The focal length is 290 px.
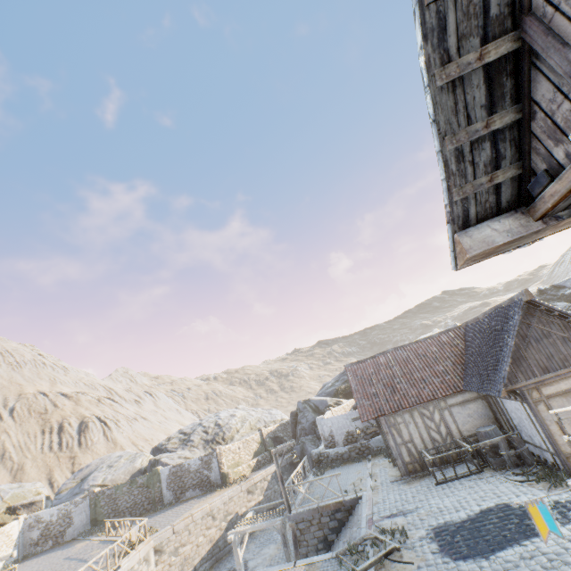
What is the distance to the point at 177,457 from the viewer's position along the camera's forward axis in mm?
30469

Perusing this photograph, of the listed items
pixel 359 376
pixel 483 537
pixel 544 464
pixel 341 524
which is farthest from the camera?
pixel 359 376

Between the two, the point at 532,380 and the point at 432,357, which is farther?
the point at 432,357

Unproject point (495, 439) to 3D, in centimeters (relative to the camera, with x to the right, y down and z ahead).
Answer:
(883, 647, 1200)

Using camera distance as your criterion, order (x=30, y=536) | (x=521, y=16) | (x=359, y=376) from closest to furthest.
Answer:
(x=521, y=16)
(x=359, y=376)
(x=30, y=536)

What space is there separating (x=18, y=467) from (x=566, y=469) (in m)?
64.3

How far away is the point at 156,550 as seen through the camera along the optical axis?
17.8 metres

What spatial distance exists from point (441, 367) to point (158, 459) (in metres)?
29.9

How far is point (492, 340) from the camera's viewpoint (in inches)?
488

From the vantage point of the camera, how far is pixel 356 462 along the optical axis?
19.3 metres

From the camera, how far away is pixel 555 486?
30.6 ft

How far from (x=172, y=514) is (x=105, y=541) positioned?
15.8ft

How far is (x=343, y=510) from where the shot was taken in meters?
14.0

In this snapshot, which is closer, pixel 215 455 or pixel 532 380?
pixel 532 380

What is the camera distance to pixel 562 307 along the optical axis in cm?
2427

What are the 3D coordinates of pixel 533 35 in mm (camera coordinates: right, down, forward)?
(1629, -1646, 1878)

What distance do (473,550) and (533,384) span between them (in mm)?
5944

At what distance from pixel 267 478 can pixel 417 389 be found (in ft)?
58.9

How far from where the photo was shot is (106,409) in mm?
63156

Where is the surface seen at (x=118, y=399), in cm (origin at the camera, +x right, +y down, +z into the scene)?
(-4281, 2911, 7306)

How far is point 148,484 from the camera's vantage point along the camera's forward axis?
26.6 meters

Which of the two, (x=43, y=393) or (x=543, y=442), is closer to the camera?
(x=543, y=442)

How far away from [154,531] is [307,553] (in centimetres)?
1130
